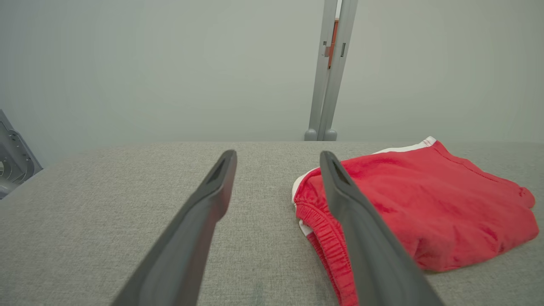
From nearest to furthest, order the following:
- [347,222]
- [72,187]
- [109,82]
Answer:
[347,222] → [72,187] → [109,82]

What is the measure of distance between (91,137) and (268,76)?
605mm

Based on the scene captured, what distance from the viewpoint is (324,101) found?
634 millimetres

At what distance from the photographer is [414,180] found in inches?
10.21

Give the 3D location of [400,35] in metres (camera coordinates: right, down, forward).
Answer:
(0.341, -0.293, 0.536)

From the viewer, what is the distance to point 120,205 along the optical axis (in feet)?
0.763

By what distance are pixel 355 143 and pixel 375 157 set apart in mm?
93

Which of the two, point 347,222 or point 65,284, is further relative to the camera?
point 65,284

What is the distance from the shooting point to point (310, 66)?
0.576m

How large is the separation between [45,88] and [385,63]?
3.191 feet

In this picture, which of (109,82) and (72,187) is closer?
(72,187)

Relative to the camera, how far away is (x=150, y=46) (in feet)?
1.726

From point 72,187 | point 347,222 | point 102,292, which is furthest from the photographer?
point 72,187

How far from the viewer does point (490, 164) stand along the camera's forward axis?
1.072 feet

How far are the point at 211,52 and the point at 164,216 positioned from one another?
0.457 m

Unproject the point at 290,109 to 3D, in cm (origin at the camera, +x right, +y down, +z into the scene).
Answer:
(5.8, -11.4, 64.2)

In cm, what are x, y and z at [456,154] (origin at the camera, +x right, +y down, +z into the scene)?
(32.1, 1.5, 35.1)

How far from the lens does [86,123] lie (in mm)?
632

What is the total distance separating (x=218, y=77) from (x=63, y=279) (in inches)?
20.29

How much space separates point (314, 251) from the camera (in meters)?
0.190

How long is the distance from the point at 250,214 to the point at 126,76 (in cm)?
57.4

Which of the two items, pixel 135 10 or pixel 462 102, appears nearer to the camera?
pixel 135 10

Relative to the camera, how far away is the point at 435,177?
281mm
